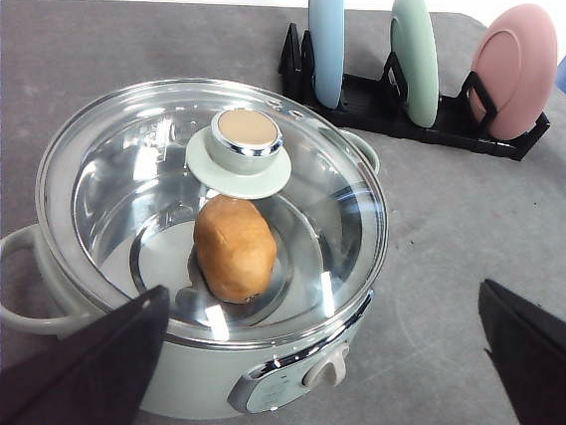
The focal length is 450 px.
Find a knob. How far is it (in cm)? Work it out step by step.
Location: (246, 137)
Endpoints: (186, 153), (286, 153)
Span in pixels = 286 - 186 = 100 px
Actual span ~ 6.7 cm
Depth = focal length * actual span / span in pixels = 450 * 6.7 / 100 = 30.1 cm
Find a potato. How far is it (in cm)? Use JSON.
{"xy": [235, 248], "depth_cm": 33.9}
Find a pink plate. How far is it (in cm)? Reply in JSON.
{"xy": [512, 67], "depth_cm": 65.5}
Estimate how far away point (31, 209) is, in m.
0.42
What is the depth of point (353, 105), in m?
0.69
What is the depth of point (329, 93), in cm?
59.5
